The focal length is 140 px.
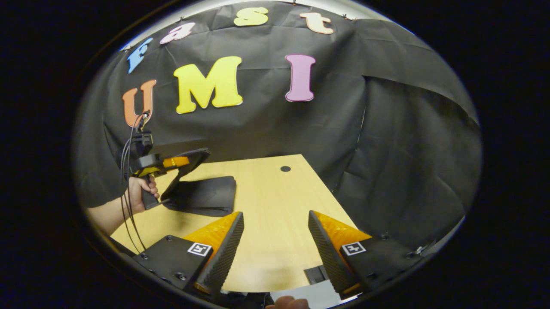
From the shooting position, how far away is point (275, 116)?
21.75 inches

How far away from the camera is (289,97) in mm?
525

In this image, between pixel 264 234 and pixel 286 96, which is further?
pixel 286 96

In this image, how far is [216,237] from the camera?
8.5cm

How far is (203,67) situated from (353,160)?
0.992m

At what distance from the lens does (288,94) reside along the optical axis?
51.5 cm

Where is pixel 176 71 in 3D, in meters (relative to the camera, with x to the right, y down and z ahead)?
(-0.406, -0.402, 0.342)

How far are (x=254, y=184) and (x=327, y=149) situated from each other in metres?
0.448

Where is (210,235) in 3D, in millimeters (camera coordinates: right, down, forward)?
(-54, 72, 87)

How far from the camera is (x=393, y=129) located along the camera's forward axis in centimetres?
56.2

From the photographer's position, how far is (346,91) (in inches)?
21.72

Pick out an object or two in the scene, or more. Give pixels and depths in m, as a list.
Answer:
- table (275, 193): 0.481 m

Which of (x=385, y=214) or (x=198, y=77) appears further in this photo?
(x=385, y=214)

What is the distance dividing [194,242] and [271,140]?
1.880 ft

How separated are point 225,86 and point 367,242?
592 mm

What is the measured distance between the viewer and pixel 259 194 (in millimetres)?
475

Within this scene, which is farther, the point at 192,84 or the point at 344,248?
the point at 192,84

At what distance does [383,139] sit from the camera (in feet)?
2.034
